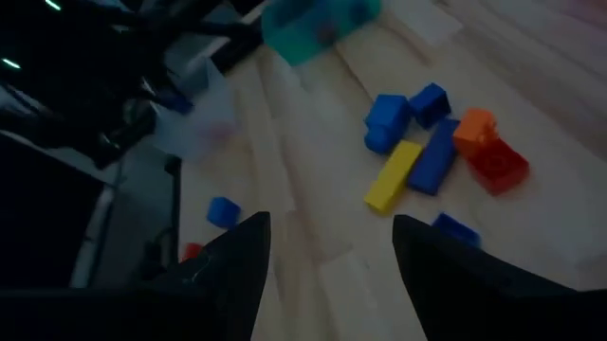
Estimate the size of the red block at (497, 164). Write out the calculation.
Physical size ≈ 3.8 cm
Edge pixels: (484, 148), (514, 186)
Size in the image = √((514 − 484)² + (186 − 148)²) = 48 px
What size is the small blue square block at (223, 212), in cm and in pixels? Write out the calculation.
Physical size ≈ 3.7 cm
Edge pixels: (209, 208), (238, 217)
Size in the image = √((238 − 209)² + (217 − 208)²) = 30 px
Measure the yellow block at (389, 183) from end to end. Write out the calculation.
Physical size ≈ 7.6 cm
Edge pixels: (374, 208), (414, 143)
Size in the image = √((414 − 374)² + (208 − 143)²) = 76 px
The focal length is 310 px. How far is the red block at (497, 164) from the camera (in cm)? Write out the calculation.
Depth = focal length × physical size / size in the image = 310 × 3.8 / 48 = 24.5 cm
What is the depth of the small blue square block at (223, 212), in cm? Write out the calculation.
Depth = focal length × physical size / size in the image = 310 × 3.7 / 30 = 38.2 cm
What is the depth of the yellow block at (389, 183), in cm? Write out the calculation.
Depth = focal length × physical size / size in the image = 310 × 7.6 / 76 = 31.0 cm
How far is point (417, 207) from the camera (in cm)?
28.1
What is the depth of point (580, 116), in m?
0.245
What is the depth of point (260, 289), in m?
0.091
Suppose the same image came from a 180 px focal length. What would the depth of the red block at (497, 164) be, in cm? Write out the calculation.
Depth = focal length × physical size / size in the image = 180 × 3.8 / 48 = 14.2 cm
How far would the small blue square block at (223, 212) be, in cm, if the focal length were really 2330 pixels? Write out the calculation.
Depth = focal length × physical size / size in the image = 2330 × 3.7 / 30 = 287.4 cm
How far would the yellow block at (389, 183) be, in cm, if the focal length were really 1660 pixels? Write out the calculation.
Depth = focal length × physical size / size in the image = 1660 × 7.6 / 76 = 166.0 cm
